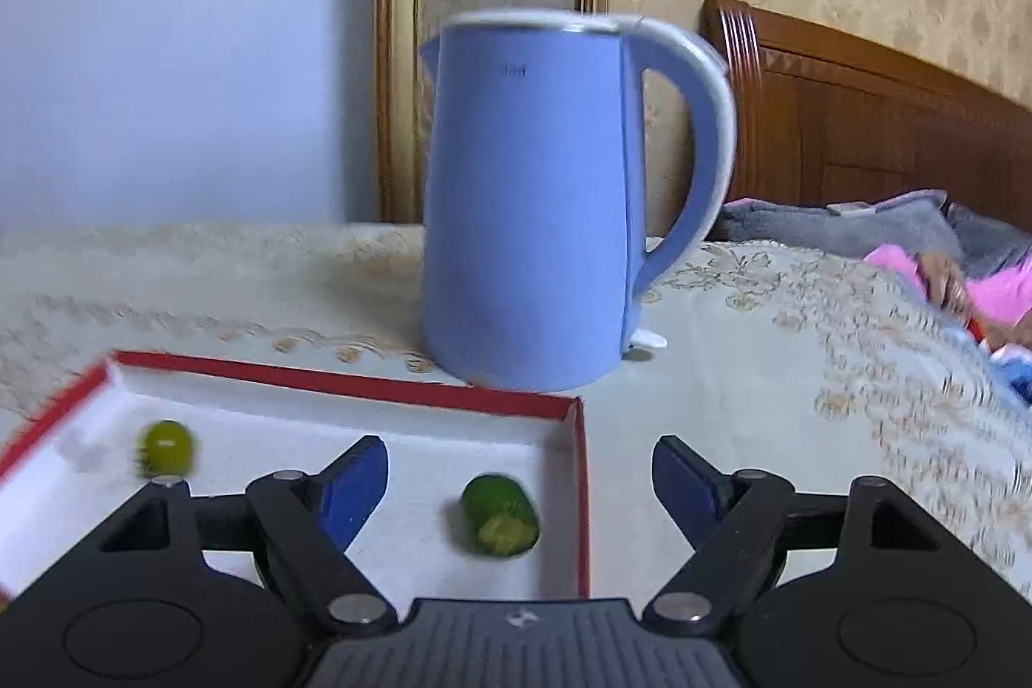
If the robot shifts sideways to the camera's left, does it go toward or away from the tray at (257, 420)? Answer: Toward
To make the centring error on the tray at (257, 420) worse, should the camera be rotated left or right? Answer: Right
